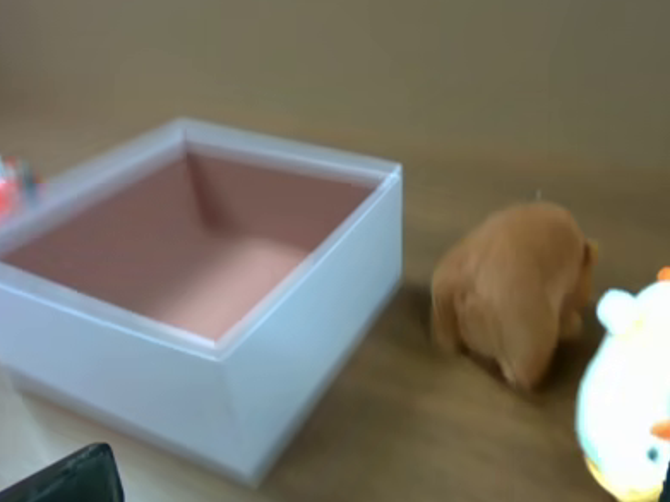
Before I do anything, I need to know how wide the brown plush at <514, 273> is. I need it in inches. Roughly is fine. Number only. 4
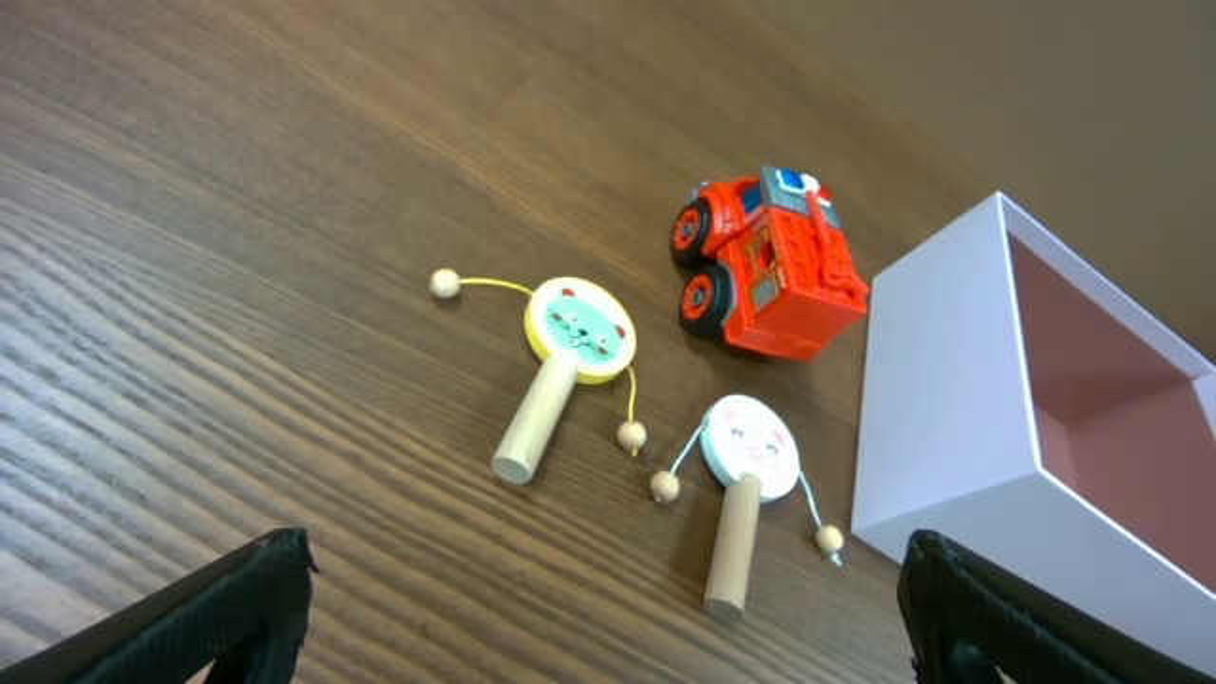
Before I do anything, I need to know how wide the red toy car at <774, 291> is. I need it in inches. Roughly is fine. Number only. 3
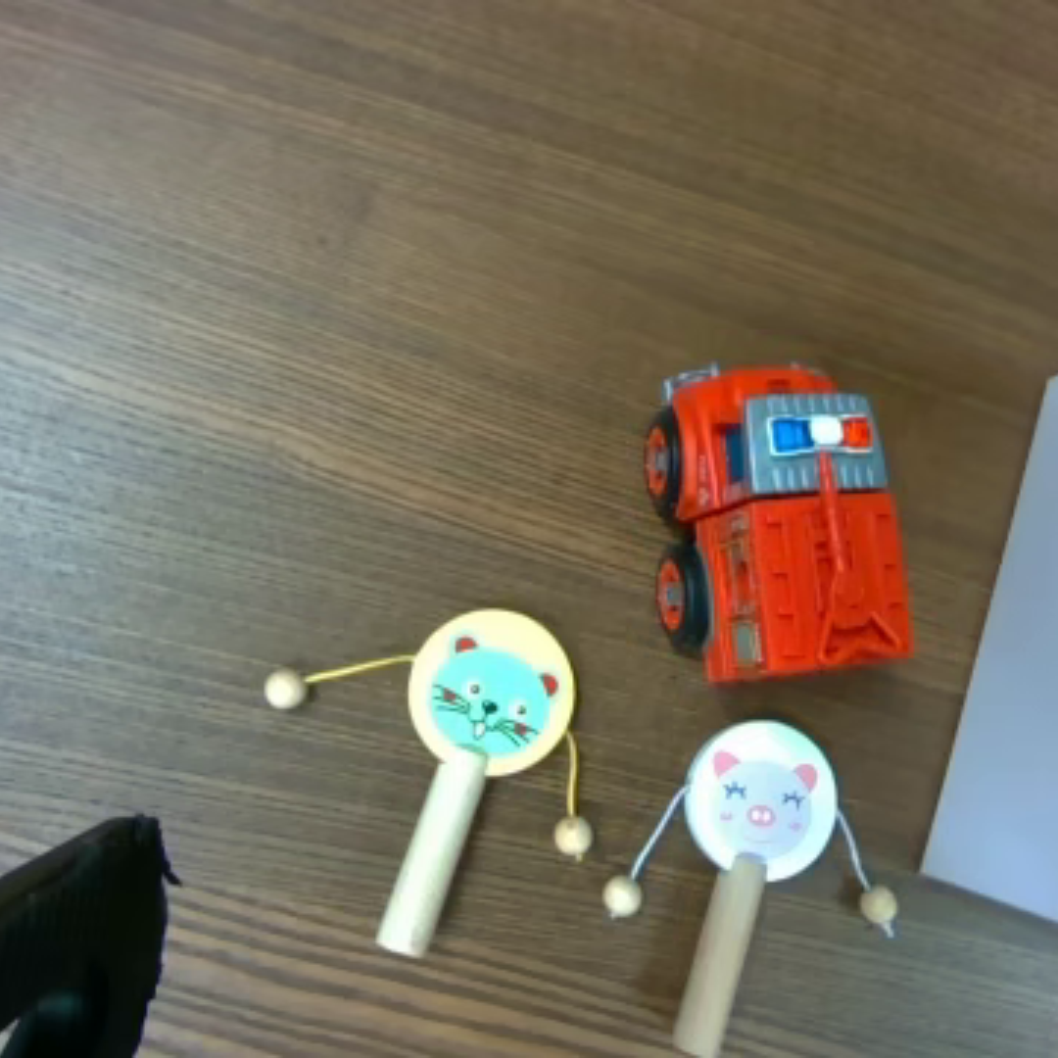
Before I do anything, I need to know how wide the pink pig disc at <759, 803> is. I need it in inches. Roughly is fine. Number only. 2
